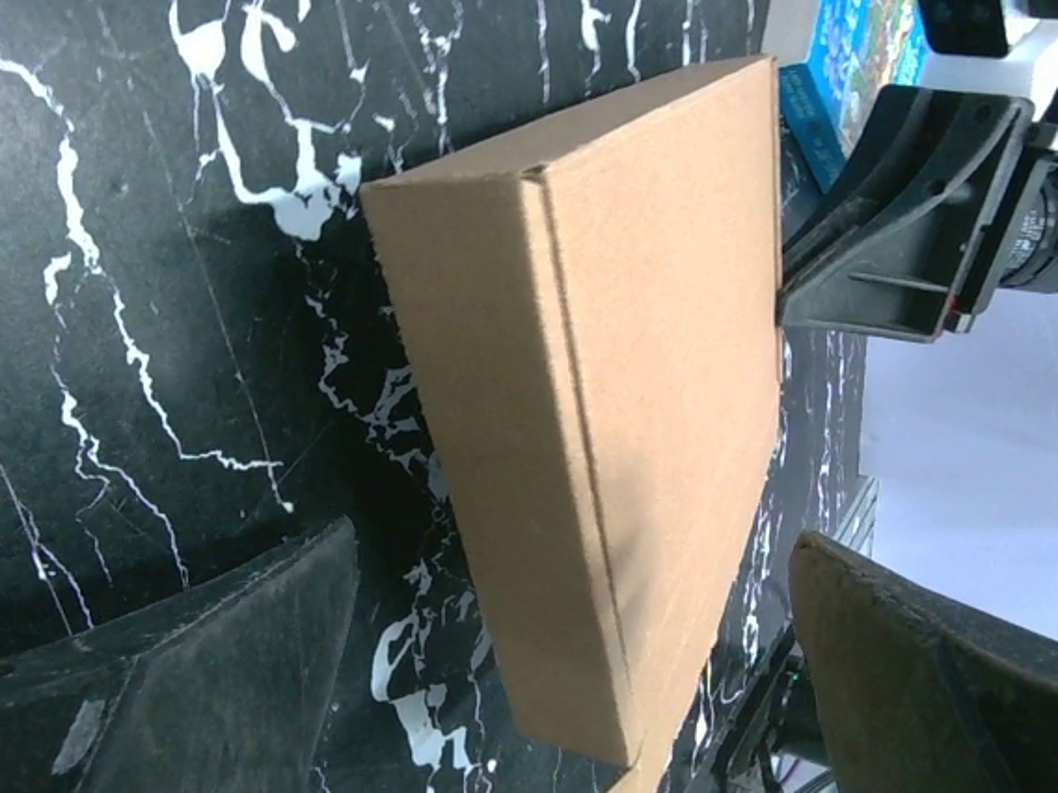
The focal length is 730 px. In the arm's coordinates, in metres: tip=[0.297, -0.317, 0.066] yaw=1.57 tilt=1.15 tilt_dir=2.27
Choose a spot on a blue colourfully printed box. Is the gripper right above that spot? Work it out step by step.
Blue colourfully printed box: at (870, 41)
Going straight down, the gripper lands at: (568, 544)
Error right in the image ≈ 0.328 m
Error up in the image ≈ 0.175 m
Image right, in the arm's axes = (cos(yaw), sin(yaw)) = (cos(1.57), sin(1.57)) = (0.001, 1.000)
Image up, in the arm's axes = (-sin(yaw), cos(yaw)) = (-1.000, 0.001)
Move = error right * image right + error up * image up = 0.328 * (0.001, 1.000) + 0.175 * (-1.000, 0.001) = (-0.175, 0.328) m
Goal = tip + move = (0.297, -0.317) + (-0.175, 0.328) = (0.122, 0.011) m
Length of the move = sqrt((-0.175)^2 + 0.328^2) = 0.372 m
Lined up (within 0.02 m)? 0.372 >= 0.02, so no
